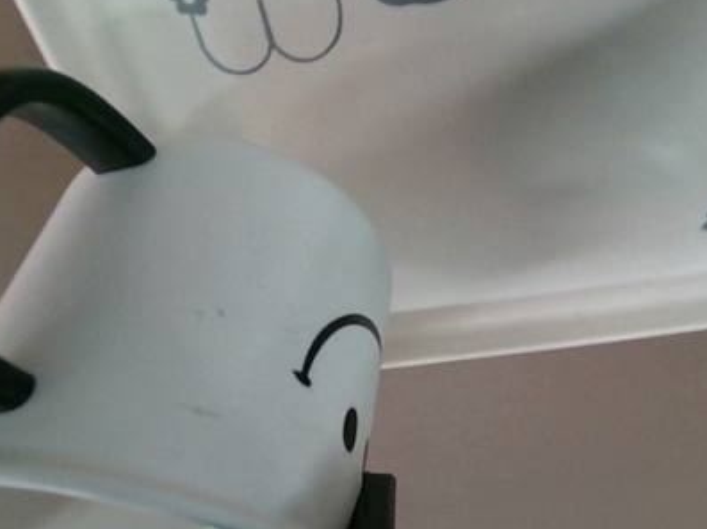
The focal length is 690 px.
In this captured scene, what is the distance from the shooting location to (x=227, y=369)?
4.55 inches

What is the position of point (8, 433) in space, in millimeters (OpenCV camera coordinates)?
(-50, 25, 103)

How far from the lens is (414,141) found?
0.216m

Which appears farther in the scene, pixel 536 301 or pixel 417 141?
pixel 536 301

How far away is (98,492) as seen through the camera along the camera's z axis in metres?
0.101

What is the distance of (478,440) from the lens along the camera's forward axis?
315 mm

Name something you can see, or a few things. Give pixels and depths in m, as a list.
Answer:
- tray [563,32]: 0.192 m
- white smiley cup [173,389]: 0.111 m

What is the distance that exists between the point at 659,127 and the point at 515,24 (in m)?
0.059

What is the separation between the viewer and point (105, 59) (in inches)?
7.88

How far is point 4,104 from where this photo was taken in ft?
0.350

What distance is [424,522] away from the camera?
1.183 feet

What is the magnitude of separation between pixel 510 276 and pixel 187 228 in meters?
0.151

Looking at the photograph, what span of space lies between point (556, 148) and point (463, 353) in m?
0.089

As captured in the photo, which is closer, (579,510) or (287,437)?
(287,437)

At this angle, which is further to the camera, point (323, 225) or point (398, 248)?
point (398, 248)

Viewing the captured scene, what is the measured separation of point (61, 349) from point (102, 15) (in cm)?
11.7

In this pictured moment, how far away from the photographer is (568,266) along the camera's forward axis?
0.246m

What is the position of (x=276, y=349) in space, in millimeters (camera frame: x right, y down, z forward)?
(-13, 15, 122)
